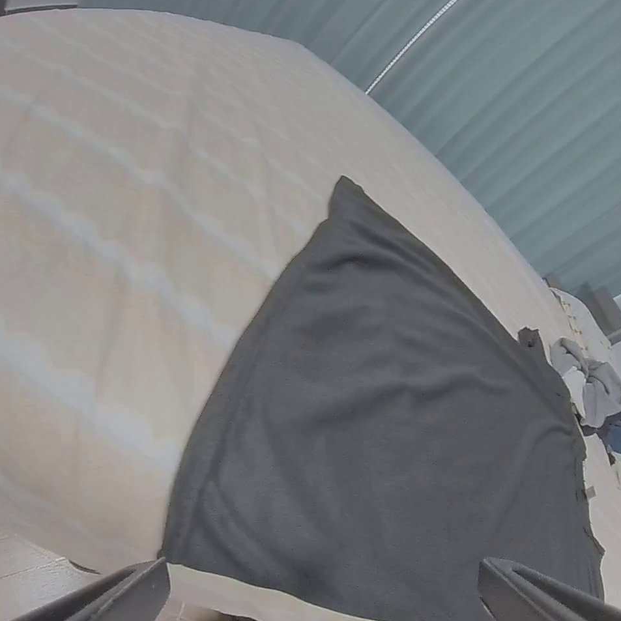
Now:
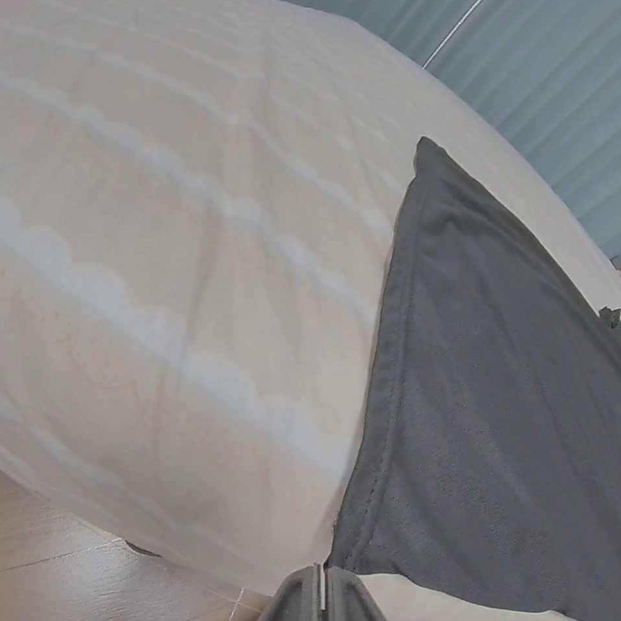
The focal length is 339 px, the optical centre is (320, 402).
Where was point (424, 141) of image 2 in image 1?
[342, 180]
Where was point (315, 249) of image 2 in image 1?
[209, 305]
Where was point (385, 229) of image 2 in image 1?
[282, 277]
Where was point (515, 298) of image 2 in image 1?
[412, 330]
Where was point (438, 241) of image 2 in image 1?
[329, 280]
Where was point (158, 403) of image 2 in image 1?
[73, 445]
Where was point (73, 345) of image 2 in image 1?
[8, 400]
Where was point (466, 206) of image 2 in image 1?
[373, 243]
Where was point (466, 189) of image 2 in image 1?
[376, 226]
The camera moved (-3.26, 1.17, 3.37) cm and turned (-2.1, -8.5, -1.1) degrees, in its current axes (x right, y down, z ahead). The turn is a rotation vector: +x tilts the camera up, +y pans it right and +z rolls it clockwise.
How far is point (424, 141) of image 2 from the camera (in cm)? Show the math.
In image 1: (342, 180)
Lens distortion: too large to triangulate
Depth ≈ 31.1 cm
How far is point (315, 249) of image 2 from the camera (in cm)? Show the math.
In image 1: (209, 305)
Lens distortion: too large to triangulate
Depth ≈ 16.1 cm
